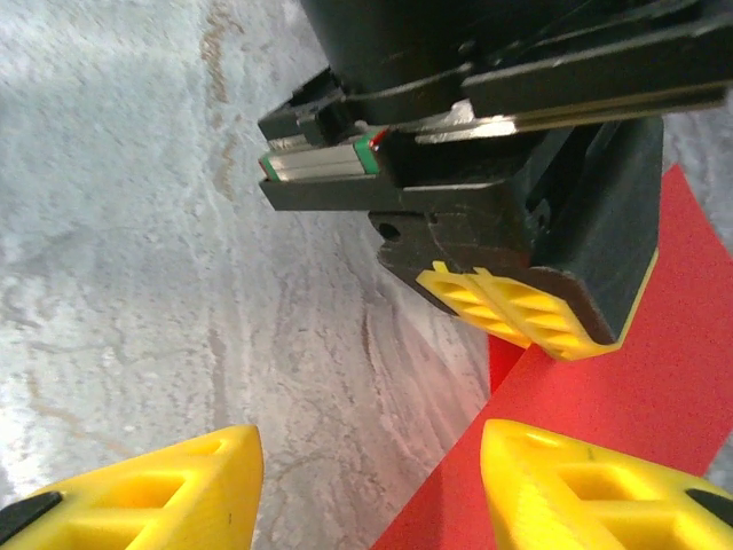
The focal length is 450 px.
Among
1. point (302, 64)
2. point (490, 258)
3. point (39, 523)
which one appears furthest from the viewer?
point (302, 64)

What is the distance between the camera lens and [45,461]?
0.468ft

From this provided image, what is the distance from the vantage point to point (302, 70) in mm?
230

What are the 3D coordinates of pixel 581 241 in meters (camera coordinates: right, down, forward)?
(0.039, -0.006, 0.081)

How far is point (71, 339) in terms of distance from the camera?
0.16m

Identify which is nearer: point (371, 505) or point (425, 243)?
point (425, 243)

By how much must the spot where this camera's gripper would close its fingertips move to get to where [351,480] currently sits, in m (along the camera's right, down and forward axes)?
(-0.007, 0.036, 0.062)

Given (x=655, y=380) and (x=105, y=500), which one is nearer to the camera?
(x=105, y=500)

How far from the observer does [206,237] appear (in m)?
0.18

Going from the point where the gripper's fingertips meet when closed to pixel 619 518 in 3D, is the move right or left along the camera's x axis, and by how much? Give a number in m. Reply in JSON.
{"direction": "right", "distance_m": 0.032}

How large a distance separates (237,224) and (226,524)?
0.14 m

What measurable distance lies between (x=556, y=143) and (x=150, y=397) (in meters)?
0.15

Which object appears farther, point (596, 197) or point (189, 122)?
point (189, 122)

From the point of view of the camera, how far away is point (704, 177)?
248 mm

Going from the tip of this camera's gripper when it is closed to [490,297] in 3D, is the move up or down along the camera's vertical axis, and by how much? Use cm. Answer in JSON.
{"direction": "up", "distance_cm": 3.0}

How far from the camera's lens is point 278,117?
0.10 meters

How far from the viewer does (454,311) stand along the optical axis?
12.9 centimetres

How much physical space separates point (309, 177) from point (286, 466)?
10.4 cm

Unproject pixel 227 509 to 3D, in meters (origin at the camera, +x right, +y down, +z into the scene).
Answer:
(-0.023, 0.039, 0.074)

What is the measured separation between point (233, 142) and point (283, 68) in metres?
0.06

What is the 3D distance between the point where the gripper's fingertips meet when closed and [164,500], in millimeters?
40

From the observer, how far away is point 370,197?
3.58 inches

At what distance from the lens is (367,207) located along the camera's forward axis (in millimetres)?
94

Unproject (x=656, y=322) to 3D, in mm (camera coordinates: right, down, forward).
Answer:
(113, 18, 174)

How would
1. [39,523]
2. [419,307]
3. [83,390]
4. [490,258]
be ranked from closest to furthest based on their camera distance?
[39,523] → [490,258] → [83,390] → [419,307]

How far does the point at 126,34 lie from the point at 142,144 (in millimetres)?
70

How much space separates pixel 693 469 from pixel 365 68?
0.608ft
